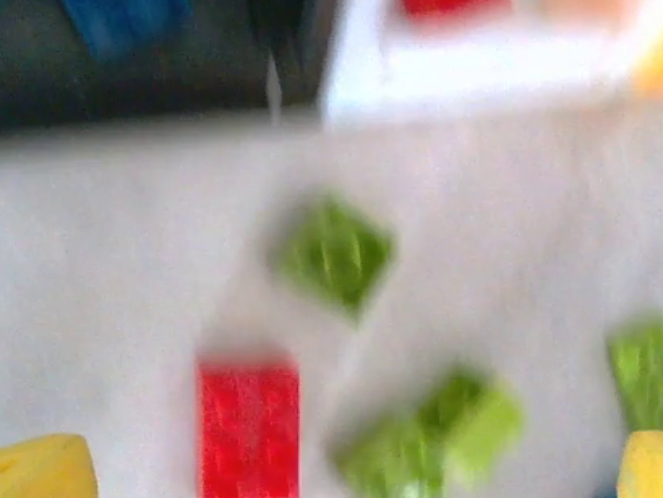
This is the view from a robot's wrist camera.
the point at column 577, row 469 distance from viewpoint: 0.276 metres
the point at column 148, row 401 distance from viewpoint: 0.217 metres
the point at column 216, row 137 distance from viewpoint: 0.218 metres
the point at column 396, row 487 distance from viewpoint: 0.224 metres
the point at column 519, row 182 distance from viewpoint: 0.258 metres
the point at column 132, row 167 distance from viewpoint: 0.211 metres
